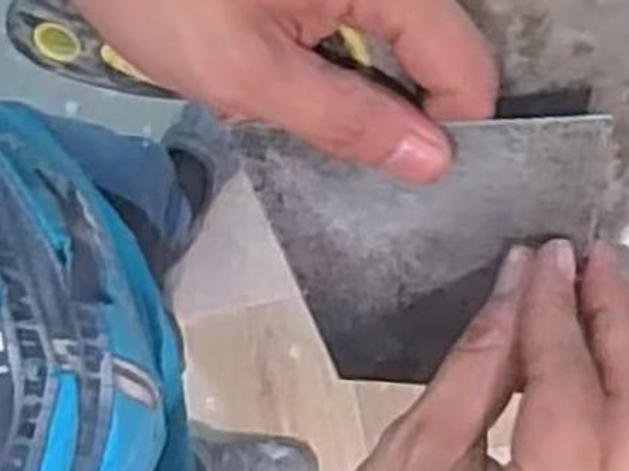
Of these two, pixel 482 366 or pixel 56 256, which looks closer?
pixel 482 366

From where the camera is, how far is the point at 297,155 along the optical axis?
0.331 m

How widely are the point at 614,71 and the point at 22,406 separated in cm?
19.7

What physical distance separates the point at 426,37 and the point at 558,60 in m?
0.045

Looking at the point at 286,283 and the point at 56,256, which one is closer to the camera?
the point at 56,256

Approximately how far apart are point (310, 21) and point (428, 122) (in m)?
0.048

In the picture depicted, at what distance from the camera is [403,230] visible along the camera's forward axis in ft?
1.093

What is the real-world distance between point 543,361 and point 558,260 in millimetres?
36

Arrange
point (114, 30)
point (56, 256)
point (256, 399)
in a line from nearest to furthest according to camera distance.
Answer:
point (114, 30)
point (56, 256)
point (256, 399)

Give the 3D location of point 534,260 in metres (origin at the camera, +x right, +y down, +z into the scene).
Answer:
(0.061, 0.007, 0.307)

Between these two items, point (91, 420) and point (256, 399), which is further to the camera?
point (256, 399)

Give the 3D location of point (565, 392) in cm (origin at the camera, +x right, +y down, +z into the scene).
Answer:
(6.3, 3.9, 27.6)

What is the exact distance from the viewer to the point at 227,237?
1478 millimetres

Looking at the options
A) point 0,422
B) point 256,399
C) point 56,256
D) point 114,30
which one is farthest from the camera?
point 256,399

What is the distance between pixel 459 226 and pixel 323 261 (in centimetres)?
4.9

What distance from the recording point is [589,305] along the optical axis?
1.005 feet

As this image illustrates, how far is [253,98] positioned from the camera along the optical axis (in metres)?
0.284

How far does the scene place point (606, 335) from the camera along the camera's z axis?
29.8cm

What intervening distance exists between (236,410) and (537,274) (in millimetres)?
1169

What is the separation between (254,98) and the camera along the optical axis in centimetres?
28.4

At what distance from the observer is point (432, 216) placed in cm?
32.6

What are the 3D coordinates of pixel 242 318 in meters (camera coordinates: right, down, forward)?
(-0.098, 0.112, 1.486)

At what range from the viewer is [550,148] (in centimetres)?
30.2
